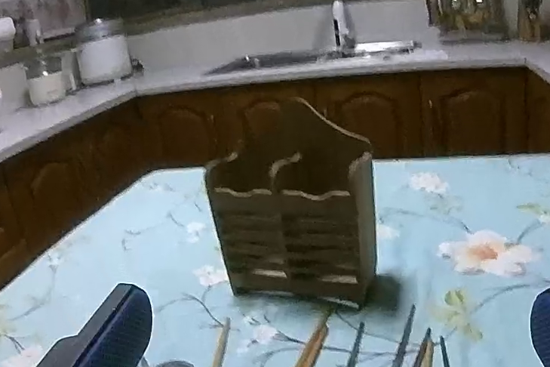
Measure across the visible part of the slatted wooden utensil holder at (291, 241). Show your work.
Real size ≈ 19.2 cm
Opposite edges: (286, 100), (293, 297)
Size in the image = sqrt((293 - 286)^2 + (297 - 100)^2) = 197 px
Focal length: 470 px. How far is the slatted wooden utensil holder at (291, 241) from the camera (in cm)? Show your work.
Distance from the camera = focal length * real size / size in the image = 470 * 19.2 / 197 = 45.8 cm
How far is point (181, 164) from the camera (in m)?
1.738
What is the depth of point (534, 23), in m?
1.695
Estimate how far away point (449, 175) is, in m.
0.682
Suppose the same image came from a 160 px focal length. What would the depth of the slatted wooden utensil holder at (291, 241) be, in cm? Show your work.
Distance from the camera = focal length * real size / size in the image = 160 * 19.2 / 197 = 15.6 cm
